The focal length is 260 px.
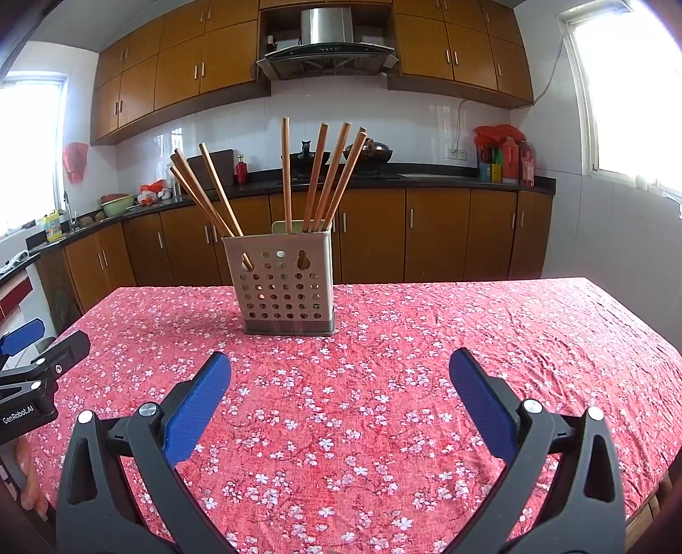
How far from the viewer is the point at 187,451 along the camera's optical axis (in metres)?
0.062

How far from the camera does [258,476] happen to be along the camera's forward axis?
161 mm

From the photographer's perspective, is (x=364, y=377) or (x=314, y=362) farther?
(x=314, y=362)

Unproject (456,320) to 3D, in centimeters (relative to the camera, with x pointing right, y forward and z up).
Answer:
(17.4, 36.4, -6.6)

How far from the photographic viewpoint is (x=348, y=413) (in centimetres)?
22.8

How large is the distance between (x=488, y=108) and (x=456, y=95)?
0.357 m

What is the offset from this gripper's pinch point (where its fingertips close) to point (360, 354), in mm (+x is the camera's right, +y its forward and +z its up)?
(24, 181, -58)

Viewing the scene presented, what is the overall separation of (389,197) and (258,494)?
1.429 meters

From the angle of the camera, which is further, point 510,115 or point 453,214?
point 510,115

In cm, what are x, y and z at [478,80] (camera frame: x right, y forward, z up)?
(95.6, 124.8, 136.1)

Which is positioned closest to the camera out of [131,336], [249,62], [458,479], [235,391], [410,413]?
[458,479]

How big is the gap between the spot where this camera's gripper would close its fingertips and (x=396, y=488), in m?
0.135

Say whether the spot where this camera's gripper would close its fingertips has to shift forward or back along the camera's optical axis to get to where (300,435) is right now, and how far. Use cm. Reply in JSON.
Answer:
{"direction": "forward", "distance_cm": 7.6}

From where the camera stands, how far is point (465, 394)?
3.51 inches

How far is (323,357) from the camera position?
307 mm

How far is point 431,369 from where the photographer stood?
0.275 metres

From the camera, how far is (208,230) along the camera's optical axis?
1.414 metres

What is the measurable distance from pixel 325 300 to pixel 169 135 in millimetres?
2302

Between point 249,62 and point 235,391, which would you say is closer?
point 235,391

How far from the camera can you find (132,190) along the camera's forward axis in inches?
70.25

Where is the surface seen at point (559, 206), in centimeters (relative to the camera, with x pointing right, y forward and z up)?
(154.9, 132.5, 49.5)

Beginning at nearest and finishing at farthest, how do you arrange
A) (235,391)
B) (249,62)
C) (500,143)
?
(235,391) → (249,62) → (500,143)

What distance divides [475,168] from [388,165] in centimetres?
75.4

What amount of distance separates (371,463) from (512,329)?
0.945ft

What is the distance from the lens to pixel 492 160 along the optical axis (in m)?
1.686

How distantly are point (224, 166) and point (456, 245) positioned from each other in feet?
5.682

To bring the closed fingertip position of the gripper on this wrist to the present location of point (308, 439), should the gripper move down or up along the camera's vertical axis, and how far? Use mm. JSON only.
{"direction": "down", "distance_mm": 107}
